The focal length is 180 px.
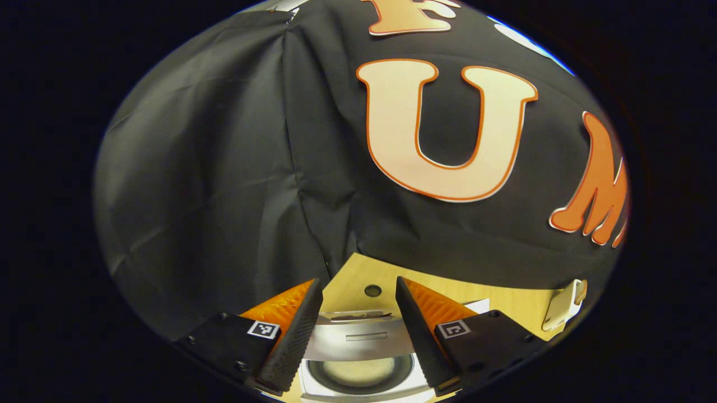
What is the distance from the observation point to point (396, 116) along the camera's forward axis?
0.30 m

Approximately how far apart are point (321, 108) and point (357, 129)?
0.473 feet

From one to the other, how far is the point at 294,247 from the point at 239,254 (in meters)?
0.21

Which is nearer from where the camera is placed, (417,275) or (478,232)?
(478,232)

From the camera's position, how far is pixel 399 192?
393mm

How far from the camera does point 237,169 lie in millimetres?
400

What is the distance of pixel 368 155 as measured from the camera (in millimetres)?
401

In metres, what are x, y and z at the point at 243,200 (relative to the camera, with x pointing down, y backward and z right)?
(-0.019, -0.442, -0.329)

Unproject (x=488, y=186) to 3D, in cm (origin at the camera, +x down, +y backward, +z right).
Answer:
(-4.0, -25.8, 23.4)

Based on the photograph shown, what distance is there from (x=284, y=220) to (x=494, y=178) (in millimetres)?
575

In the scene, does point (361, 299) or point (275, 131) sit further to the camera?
point (361, 299)

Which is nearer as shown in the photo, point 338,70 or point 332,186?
point 338,70

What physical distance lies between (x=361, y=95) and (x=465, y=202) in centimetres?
34.1

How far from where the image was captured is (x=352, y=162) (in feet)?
1.54

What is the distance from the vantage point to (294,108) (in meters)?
0.43

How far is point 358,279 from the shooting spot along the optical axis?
1.940 ft

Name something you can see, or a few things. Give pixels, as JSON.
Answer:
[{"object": "open rice cooker", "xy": [358, 369]}]

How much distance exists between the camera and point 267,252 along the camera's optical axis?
540mm
